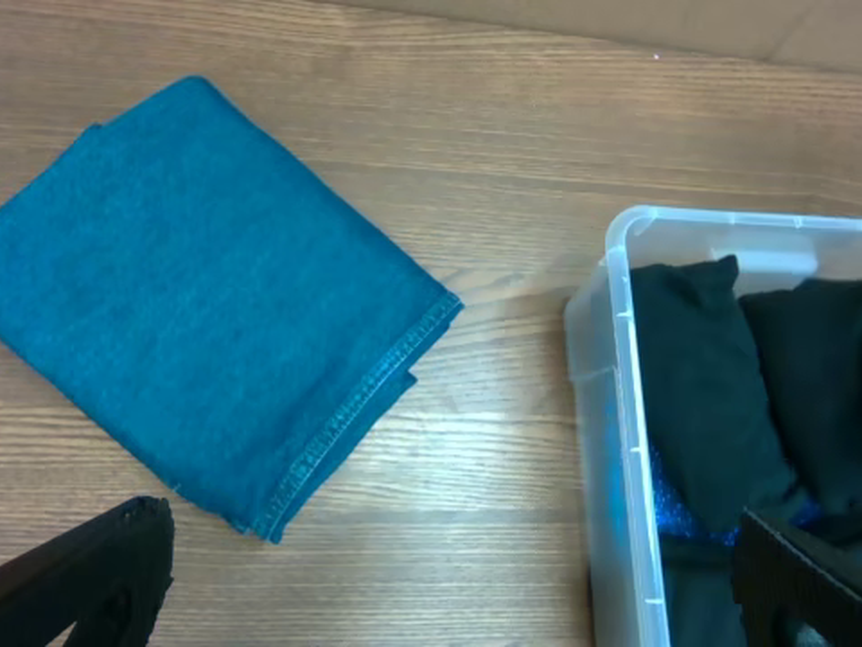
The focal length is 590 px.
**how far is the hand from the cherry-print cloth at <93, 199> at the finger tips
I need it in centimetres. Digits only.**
Not in view.

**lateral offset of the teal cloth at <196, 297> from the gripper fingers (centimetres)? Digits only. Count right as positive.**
-17.2

